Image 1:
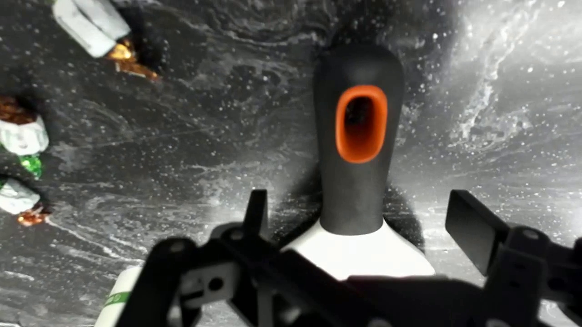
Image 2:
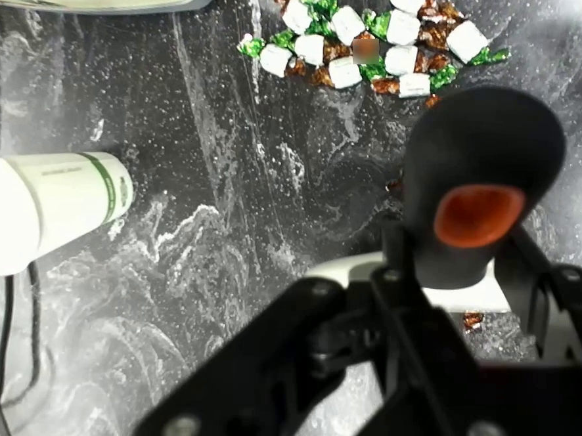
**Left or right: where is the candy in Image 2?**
right

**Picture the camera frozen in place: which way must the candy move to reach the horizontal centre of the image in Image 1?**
right

